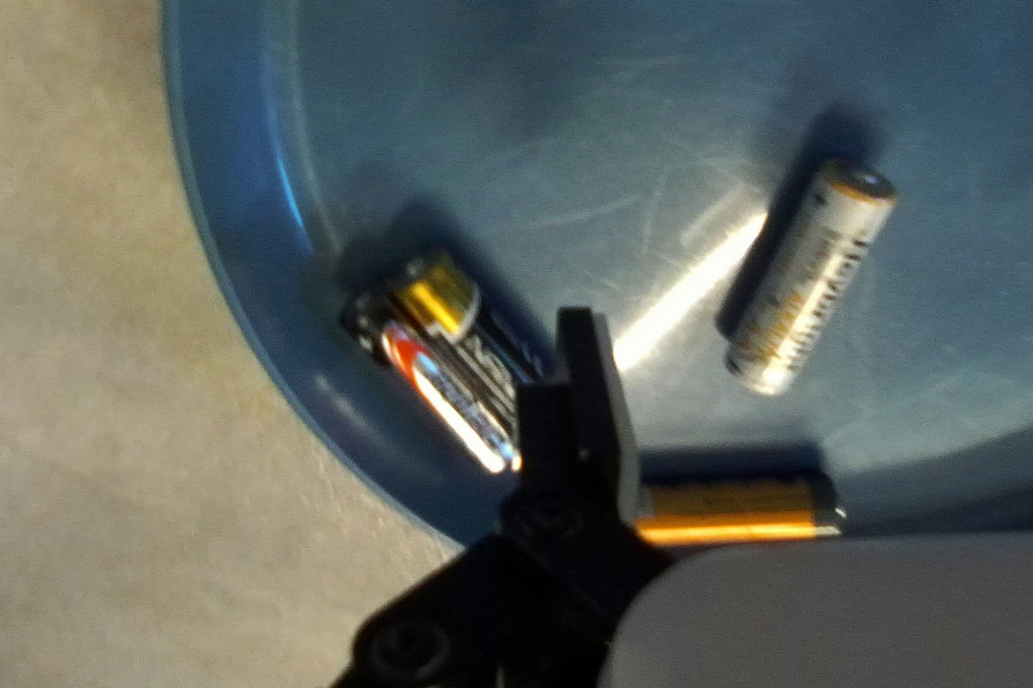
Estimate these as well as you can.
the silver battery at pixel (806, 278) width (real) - 14 millimeters
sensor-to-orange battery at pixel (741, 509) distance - 215 millimeters
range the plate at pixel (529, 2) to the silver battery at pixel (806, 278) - 74 millimeters
